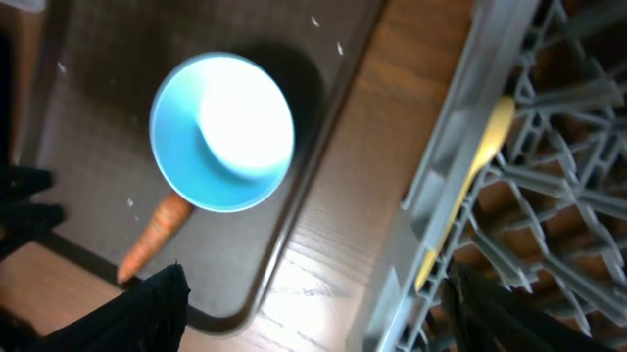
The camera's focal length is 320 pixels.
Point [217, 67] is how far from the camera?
From where the picture was taken, point [217, 67] is about 262 millimeters away.
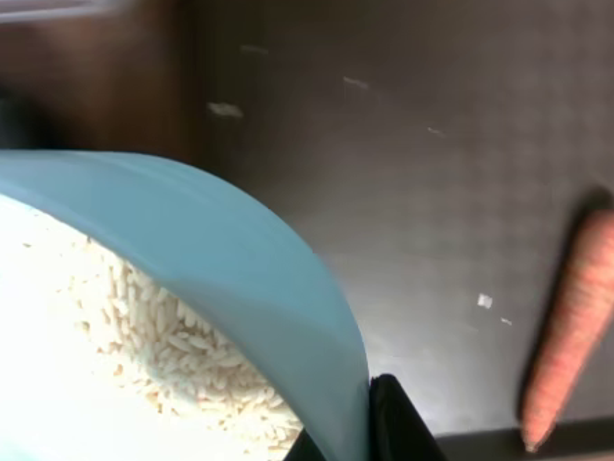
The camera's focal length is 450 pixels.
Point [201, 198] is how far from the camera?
From where the picture was taken, point [201, 198] is about 90 millimeters away.
